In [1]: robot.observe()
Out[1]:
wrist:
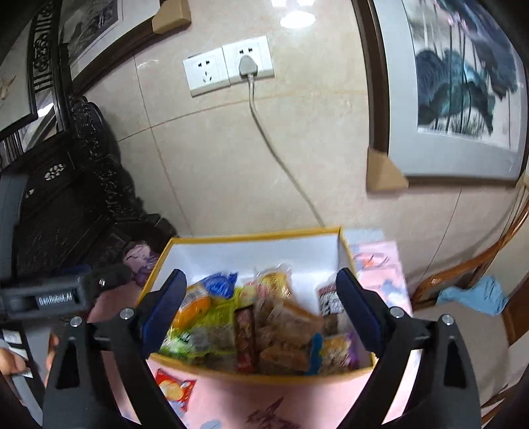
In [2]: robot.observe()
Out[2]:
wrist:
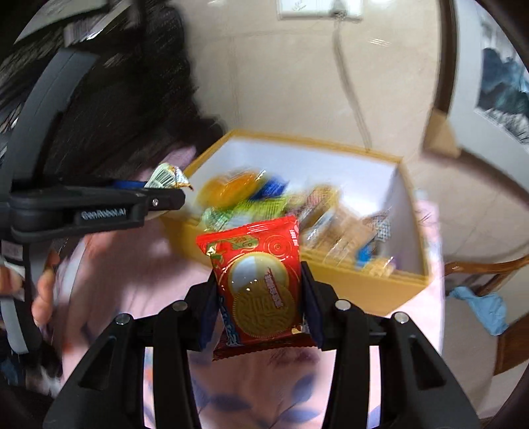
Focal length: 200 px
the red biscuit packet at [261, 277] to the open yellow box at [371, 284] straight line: 13.4 centimeters
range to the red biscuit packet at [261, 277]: 10.2 centimeters
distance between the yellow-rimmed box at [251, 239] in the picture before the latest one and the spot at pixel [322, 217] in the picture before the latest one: 21.7 centimeters
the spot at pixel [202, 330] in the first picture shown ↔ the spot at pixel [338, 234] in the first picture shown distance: 26.9 centimeters
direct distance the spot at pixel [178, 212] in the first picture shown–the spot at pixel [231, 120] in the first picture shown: 30.1 centimeters
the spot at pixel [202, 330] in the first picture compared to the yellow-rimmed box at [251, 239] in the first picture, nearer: the spot at pixel [202, 330] in the first picture
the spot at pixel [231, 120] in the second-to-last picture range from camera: 37.4 centimeters
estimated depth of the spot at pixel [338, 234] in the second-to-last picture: 32.0 centimeters
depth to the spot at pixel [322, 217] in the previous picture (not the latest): 48.4 centimeters
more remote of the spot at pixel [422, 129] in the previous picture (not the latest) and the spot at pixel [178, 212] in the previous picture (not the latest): the spot at pixel [178, 212] in the previous picture (not the latest)
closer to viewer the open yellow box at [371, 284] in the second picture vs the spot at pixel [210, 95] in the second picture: the open yellow box at [371, 284] in the second picture
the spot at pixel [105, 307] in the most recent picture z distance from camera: 24.3 centimeters
